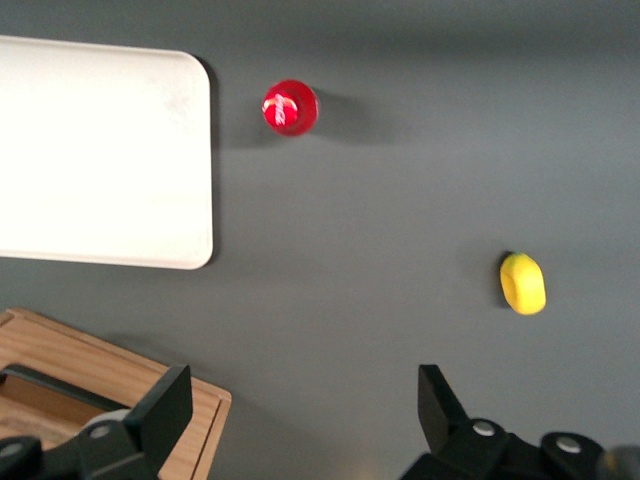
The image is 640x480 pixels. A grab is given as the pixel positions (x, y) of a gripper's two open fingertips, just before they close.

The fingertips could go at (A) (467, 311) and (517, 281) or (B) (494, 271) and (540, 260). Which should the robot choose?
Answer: B

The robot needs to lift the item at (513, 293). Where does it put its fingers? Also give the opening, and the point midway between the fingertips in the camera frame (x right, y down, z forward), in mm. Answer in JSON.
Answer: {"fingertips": [[496, 301], [544, 265]], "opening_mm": 76, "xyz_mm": [261, 58, 512]}

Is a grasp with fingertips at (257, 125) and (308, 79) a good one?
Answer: Yes

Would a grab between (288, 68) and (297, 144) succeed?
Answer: Yes

